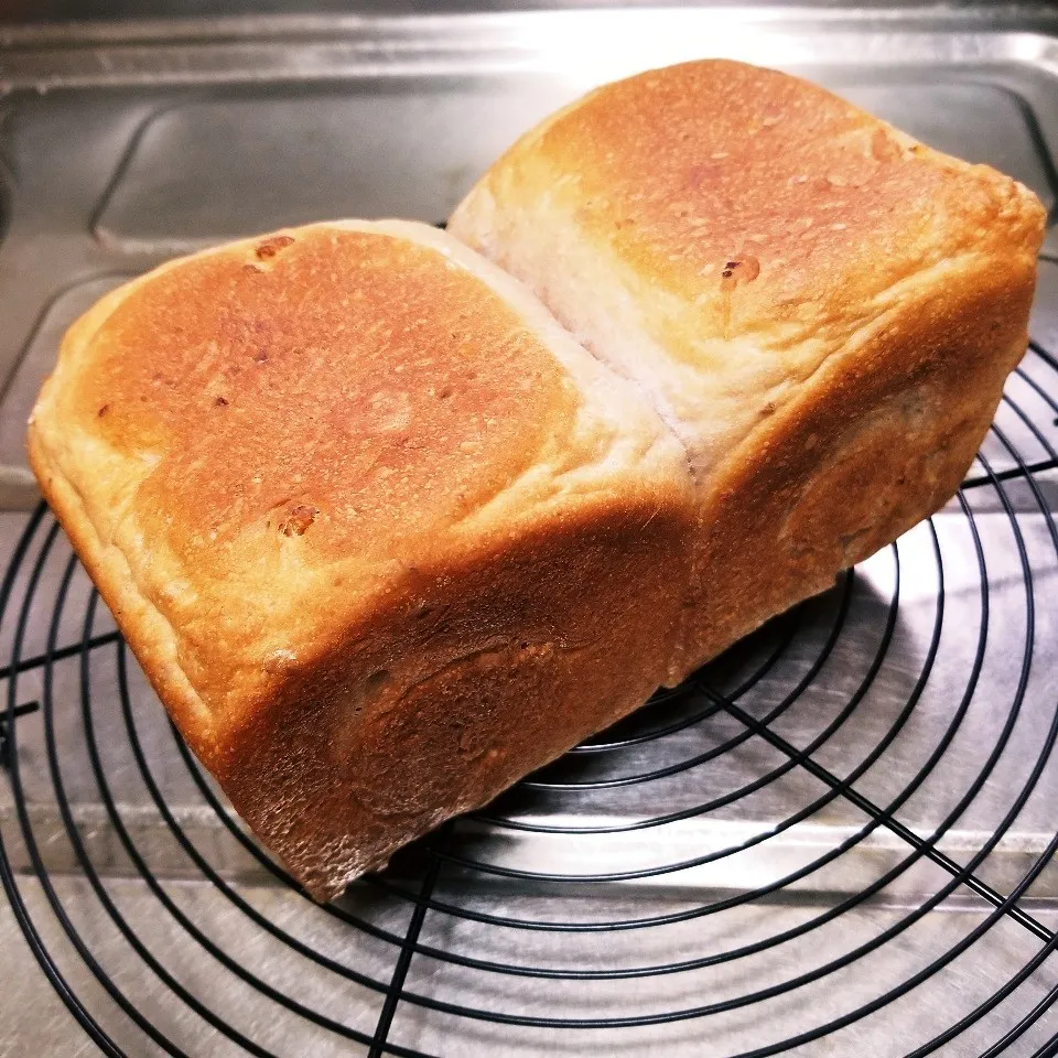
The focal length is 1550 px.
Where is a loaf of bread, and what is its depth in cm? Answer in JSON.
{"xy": [515, 449], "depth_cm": 25.2}
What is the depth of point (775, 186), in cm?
28.2
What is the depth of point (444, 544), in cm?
24.5
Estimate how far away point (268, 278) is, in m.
0.280
